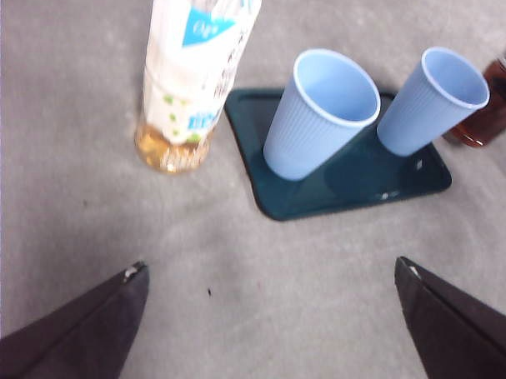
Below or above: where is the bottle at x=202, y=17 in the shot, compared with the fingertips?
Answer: above
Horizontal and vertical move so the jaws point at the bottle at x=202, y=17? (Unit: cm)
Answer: left 4.1 cm and up 8.2 cm
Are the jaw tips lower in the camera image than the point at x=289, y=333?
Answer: no
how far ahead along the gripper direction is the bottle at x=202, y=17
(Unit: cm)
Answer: 13.0 cm
